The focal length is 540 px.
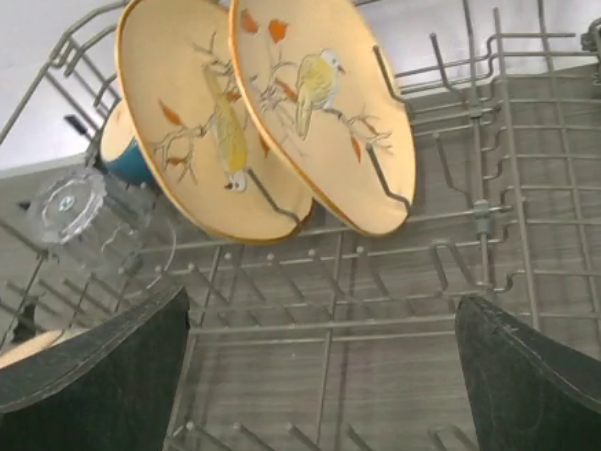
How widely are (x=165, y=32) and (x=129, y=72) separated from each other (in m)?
0.056

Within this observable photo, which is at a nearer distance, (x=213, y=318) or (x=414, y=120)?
(x=213, y=318)

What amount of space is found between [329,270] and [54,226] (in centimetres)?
21.1

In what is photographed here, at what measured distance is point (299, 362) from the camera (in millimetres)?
402

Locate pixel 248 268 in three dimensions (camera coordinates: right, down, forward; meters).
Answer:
(-0.045, 0.038, 0.466)

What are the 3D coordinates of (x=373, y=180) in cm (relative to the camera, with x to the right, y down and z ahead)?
(5.3, -3.2, 39.0)

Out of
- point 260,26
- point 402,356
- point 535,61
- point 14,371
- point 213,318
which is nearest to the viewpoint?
point 14,371

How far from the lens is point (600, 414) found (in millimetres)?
69

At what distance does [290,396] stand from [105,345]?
0.306 m

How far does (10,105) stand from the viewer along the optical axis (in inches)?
27.02

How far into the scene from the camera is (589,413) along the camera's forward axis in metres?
0.072

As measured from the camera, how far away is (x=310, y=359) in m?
0.400

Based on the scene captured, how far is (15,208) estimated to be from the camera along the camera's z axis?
2.230 ft

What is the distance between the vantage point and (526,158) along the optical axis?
431mm

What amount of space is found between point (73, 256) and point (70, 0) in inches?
11.20

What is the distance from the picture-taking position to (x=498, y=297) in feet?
1.220

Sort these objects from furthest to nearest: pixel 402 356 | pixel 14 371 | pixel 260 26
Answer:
pixel 402 356 → pixel 260 26 → pixel 14 371

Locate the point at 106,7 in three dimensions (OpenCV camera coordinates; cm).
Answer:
(-18.9, -21.2, 54.0)

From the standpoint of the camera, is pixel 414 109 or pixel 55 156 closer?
pixel 414 109

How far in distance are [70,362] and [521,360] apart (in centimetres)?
8.1

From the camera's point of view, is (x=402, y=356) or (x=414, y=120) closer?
(x=402, y=356)

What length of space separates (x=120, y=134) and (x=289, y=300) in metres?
0.201

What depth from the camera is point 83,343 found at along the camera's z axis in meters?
0.104
